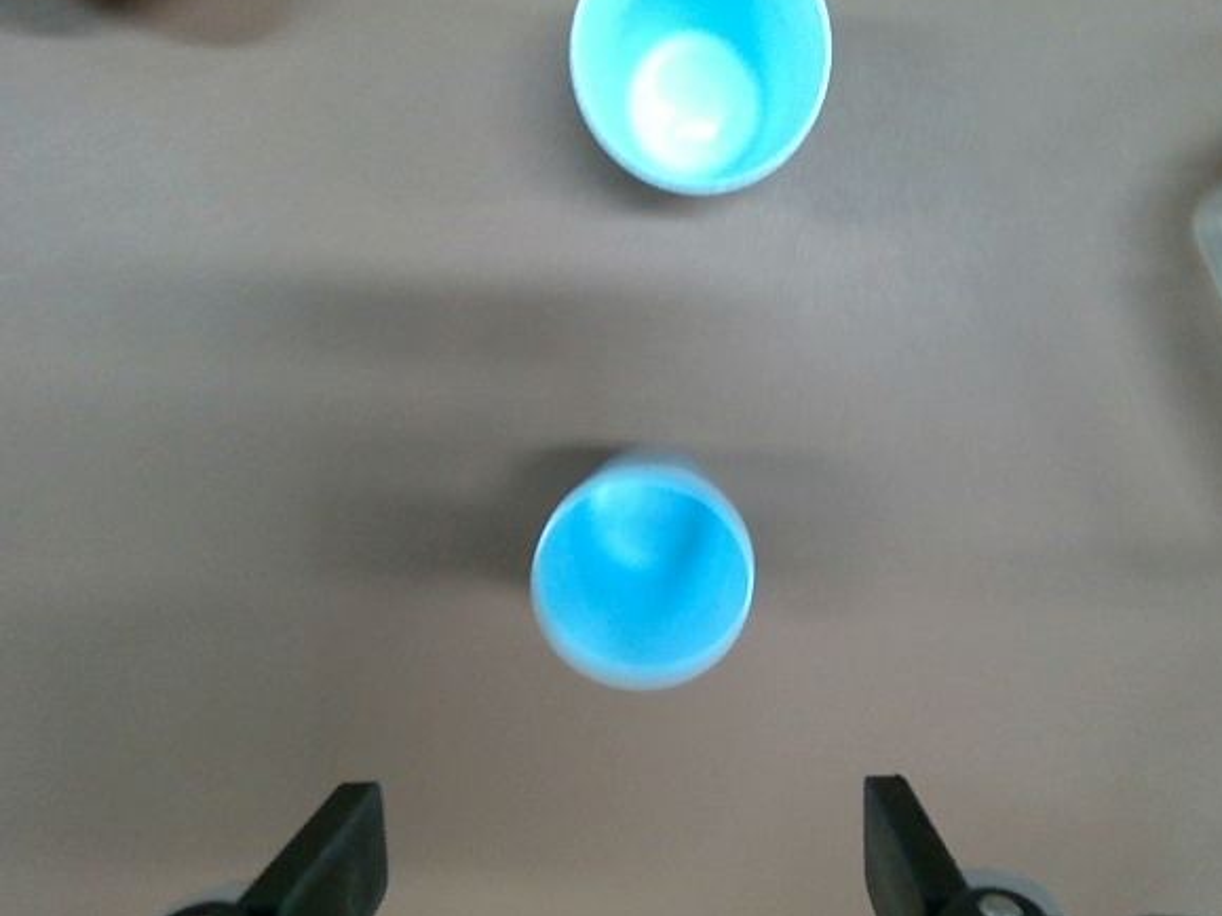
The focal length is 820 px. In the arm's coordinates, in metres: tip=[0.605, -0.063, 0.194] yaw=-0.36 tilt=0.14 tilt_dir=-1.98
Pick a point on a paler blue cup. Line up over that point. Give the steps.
Paler blue cup: pixel (701, 77)
Going straight down, the gripper lands at: (653, 510)
Offset right in the image ~ 0.022 m
Offset up in the image ~ 0.173 m
Image right, in the arm's axes = (cos(yaw), sin(yaw)) = (cos(-0.36), sin(-0.36)) = (0.936, -0.352)
Image up, in the arm's axes = (-sin(yaw), cos(yaw)) = (0.352, 0.936)
Move = offset right * image right + offset up * image up = 0.022 * (0.936, -0.352) + 0.173 * (0.352, 0.936) = (0.081, 0.154) m
Target = tip + move = (0.605, -0.063) + (0.081, 0.154) = (0.686, 0.091) m
Length of the move = sqrt(0.081**2 + 0.154**2) = 0.174 m
Lined up already (within 0.02 m)? 0.174 >= 0.02, so no
